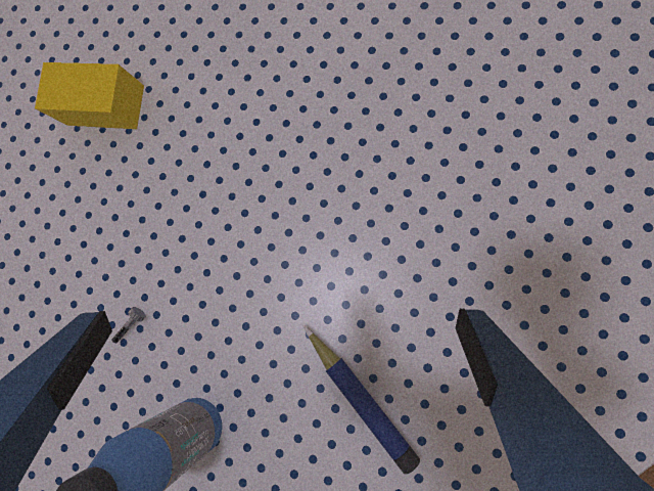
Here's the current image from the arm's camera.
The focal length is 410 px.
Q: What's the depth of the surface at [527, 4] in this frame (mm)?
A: It's 352 millimetres away.
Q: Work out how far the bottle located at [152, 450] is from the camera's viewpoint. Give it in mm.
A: It's roughly 261 millimetres from the lens.
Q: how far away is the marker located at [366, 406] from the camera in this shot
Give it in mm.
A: Its depth is about 320 millimetres.
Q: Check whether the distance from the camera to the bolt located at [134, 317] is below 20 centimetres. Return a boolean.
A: False
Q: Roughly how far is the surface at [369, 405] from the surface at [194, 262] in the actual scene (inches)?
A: Estimated: 7.6 inches.
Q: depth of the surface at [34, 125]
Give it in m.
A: Close to 0.416 metres.
